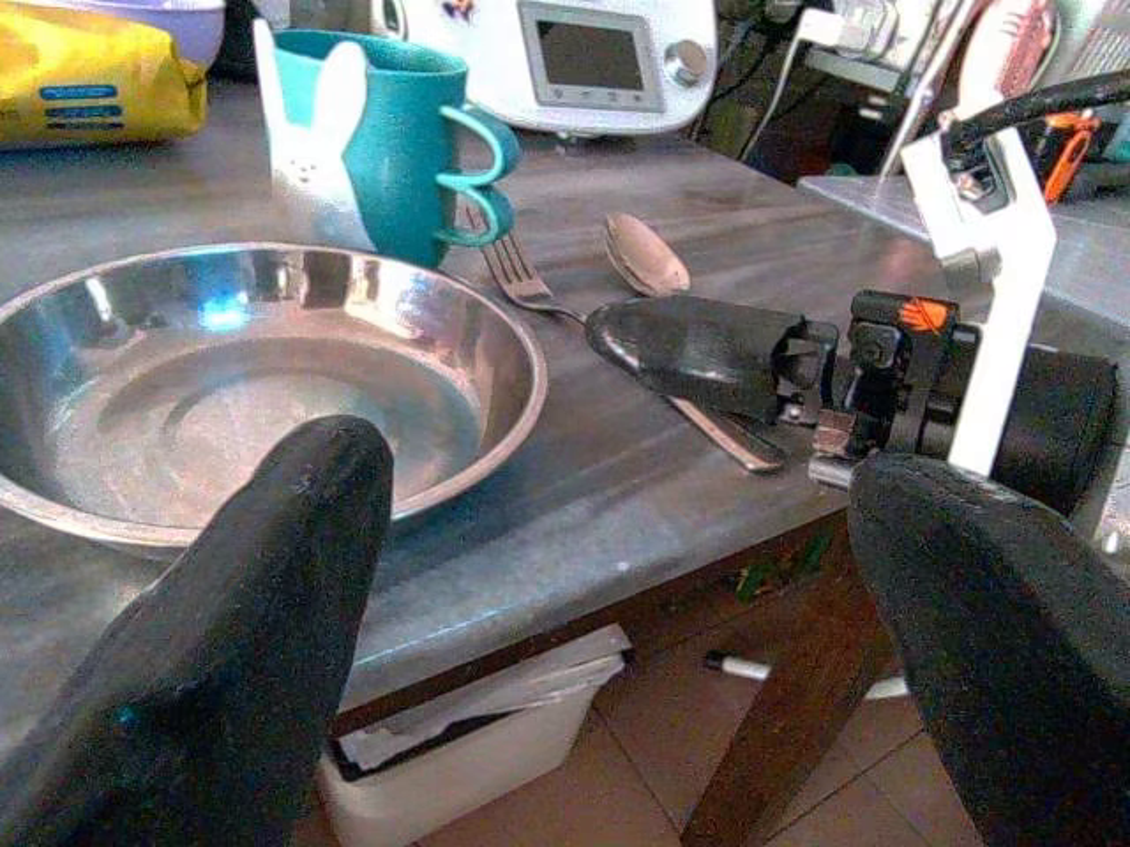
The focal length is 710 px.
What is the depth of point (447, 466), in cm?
22.0
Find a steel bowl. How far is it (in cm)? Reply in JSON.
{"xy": [154, 371], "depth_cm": 22.6}
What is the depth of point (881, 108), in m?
0.71
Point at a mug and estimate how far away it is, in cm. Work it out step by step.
Pixel: (362, 110)
Opposite edges: (269, 132), (513, 168)
Size in the image = √((513 - 269)² + (168 - 132)²) = 247 px
Physical size ≈ 9.3 cm
Distance from the camera = focal length · physical size / size in the image = 710 · 9.3 / 247 = 26.7 cm
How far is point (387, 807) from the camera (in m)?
0.70
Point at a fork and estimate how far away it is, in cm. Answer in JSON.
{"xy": [516, 274], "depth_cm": 34.4}
